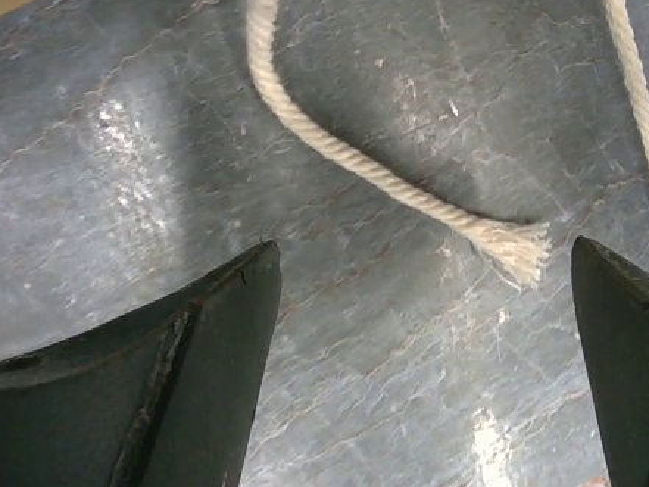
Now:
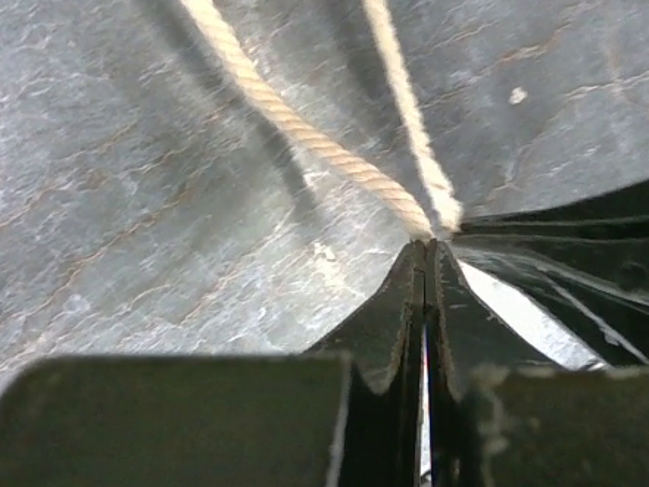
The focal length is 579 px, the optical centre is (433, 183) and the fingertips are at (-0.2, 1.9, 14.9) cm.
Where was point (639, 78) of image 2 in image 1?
out of view
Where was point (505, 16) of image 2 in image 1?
out of view
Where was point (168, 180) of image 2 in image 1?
[375, 237]
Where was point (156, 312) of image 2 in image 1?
[349, 361]
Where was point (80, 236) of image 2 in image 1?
[297, 282]
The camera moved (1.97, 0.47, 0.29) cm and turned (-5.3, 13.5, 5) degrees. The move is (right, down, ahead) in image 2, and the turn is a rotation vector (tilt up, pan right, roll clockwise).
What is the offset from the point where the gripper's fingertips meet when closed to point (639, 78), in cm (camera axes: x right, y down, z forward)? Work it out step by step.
Match in image 1: out of view, so can't triangulate
Depth ≈ 26.6 cm
Right of the camera = (x − centre x) × depth / focal length = (639 − 433) × 26.6 / 579 = 9.5 cm
Down from the camera = (y − centre y) × depth / focal length = (78 − 183) × 26.6 / 579 = -4.8 cm
Offset = (right, down, depth) − fingertips = (9.5, -4.8, 26.6) − (-0.2, 1.9, 14.9) = (9.7, -6.7, 11.7) cm
Between the fingers? no
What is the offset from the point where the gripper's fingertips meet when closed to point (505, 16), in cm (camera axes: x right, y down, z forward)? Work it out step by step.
Match in image 1: out of view, so can't triangulate
Depth ≈ 22.0 cm
Right of the camera = (x − centre x) × depth / focal length = (505 − 433) × 22.0 / 579 = 2.7 cm
Down from the camera = (y − centre y) × depth / focal length = (16 − 183) × 22.0 / 579 = -6.3 cm
Offset = (right, down, depth) − fingertips = (2.7, -6.3, 22.0) − (-0.2, 1.9, 14.9) = (2.9, -8.2, 7.1) cm
Between the fingers? no
